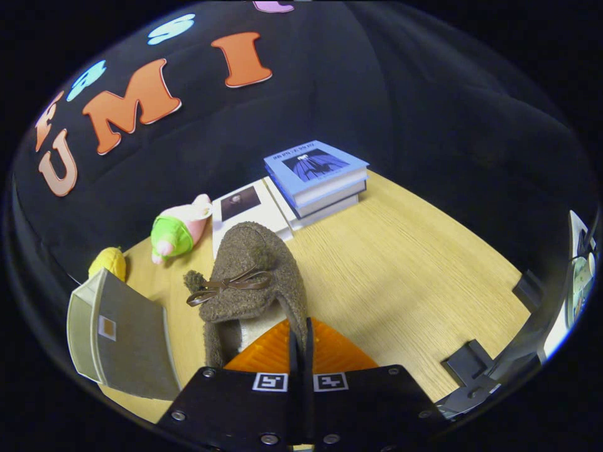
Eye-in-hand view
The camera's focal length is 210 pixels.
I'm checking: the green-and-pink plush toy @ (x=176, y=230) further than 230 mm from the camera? Yes.
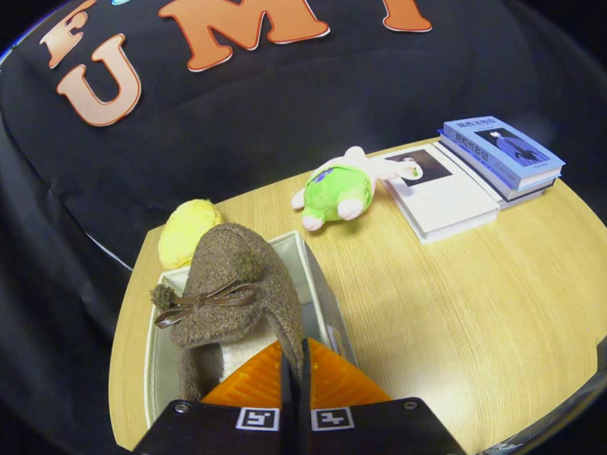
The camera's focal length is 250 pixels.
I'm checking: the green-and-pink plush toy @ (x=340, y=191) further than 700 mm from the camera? No.
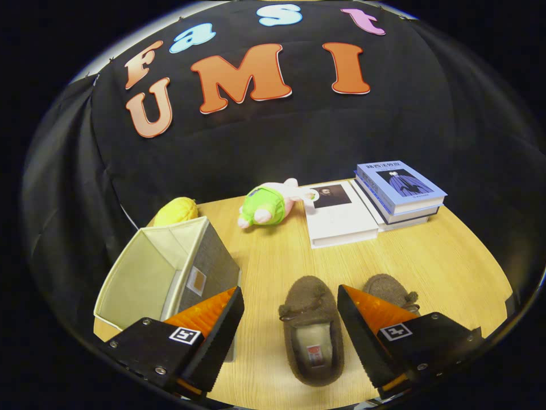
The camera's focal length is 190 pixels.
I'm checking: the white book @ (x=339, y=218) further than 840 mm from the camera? No.
